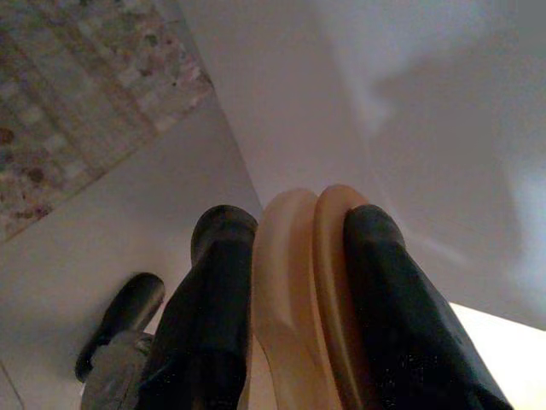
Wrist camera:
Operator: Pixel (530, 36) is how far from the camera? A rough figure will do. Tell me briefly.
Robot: 16 centimeters or so.
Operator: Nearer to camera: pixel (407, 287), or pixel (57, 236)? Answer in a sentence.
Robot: Pixel (407, 287) is closer.
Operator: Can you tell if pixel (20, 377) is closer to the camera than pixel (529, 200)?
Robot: No
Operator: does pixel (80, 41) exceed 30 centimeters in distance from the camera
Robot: Yes
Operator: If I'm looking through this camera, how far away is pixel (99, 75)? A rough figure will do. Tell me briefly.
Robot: Close to 55 centimeters.
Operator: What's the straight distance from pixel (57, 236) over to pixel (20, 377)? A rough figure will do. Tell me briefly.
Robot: Roughly 22 centimeters in a straight line.
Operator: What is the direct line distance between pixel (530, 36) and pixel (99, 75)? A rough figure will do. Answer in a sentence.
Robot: That's roughly 58 centimeters.
